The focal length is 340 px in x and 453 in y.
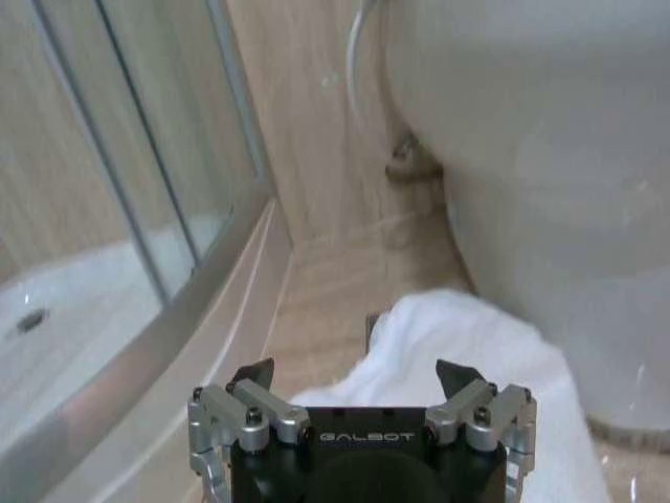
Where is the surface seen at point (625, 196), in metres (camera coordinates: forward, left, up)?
(0.277, -0.237, 0.038)

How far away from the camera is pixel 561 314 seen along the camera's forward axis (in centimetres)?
38.1

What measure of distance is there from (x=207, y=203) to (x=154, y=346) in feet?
1.577

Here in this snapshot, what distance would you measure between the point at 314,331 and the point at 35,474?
0.453m

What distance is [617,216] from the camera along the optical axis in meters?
0.294

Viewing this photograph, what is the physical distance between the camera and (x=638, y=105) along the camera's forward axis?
22.5 cm

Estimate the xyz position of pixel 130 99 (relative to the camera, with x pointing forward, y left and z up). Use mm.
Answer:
(512, 313, 181)

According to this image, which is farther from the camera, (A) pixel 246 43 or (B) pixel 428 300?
(A) pixel 246 43

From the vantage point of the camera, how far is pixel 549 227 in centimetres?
33.9

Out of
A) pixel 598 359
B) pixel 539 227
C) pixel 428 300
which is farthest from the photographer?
pixel 428 300

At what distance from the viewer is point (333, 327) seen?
72.1 cm

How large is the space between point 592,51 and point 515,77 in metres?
0.056

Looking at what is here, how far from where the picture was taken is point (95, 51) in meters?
0.475

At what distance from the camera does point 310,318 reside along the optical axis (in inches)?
30.11

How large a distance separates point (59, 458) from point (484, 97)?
0.574 m

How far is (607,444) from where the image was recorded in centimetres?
41.6

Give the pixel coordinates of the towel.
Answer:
(471, 336)

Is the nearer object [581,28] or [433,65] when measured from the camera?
[581,28]
